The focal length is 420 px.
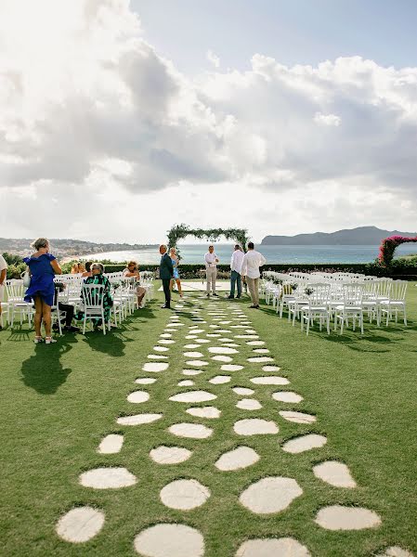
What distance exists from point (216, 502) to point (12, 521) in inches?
44.5

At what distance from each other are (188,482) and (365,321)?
8.29 metres

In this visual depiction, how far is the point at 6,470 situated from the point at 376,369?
4.40m

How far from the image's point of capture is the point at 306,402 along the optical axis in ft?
13.7

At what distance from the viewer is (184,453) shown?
307cm

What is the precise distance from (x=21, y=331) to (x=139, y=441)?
607 cm

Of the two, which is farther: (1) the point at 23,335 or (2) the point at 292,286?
(2) the point at 292,286

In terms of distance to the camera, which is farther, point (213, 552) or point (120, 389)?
point (120, 389)

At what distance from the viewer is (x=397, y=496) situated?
254 cm

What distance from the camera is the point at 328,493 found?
255 cm

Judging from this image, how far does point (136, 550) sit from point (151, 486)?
1.83ft

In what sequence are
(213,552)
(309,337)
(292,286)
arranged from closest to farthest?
1. (213,552)
2. (309,337)
3. (292,286)

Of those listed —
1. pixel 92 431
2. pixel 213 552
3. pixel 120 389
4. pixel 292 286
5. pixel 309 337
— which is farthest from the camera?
pixel 292 286

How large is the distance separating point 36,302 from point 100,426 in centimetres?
401

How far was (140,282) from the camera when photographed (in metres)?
14.4

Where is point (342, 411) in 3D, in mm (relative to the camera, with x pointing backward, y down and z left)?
(-3953, 1241, -1245)

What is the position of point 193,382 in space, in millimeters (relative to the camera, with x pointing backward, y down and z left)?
(-4781, 1176, 167)

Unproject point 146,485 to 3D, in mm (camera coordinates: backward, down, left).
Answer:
(-2648, 1295, 388)

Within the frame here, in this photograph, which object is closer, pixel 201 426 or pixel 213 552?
pixel 213 552

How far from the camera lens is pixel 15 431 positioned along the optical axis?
352cm

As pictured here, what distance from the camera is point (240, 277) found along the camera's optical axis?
48.3 ft

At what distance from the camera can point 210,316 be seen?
10.4 meters

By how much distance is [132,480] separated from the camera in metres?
2.72
